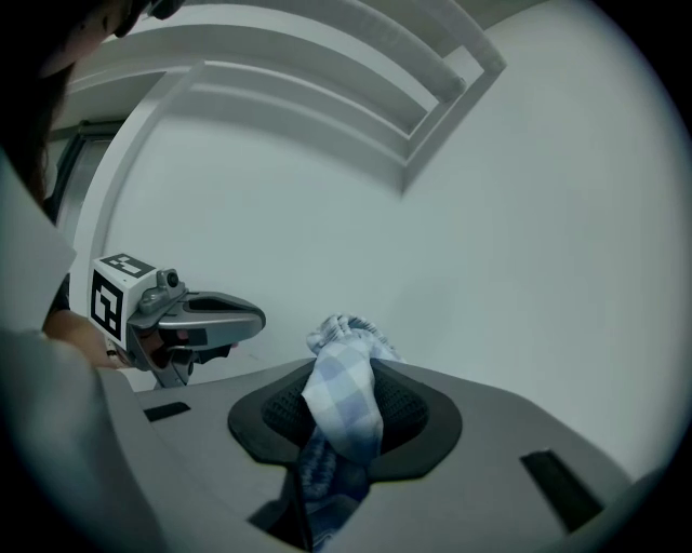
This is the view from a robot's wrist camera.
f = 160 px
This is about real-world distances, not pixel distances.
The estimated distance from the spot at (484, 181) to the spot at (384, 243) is 14.3 inches.
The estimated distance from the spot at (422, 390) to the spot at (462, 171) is 21.6 inches.
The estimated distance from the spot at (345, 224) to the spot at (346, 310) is 10.9 inches.
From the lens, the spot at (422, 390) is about 2.4 inches away.
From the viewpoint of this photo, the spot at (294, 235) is 17.3 inches away.
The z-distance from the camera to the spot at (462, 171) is 14.2 inches.
